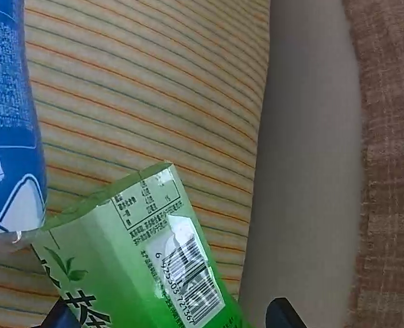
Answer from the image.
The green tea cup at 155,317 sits 81 mm from the camera.
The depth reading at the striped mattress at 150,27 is 162 mm.
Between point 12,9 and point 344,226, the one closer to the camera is point 12,9.
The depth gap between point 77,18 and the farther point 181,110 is 35 mm.
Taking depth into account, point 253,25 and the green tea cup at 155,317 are 228 mm apart.
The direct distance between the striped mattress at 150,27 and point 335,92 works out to 146 mm.
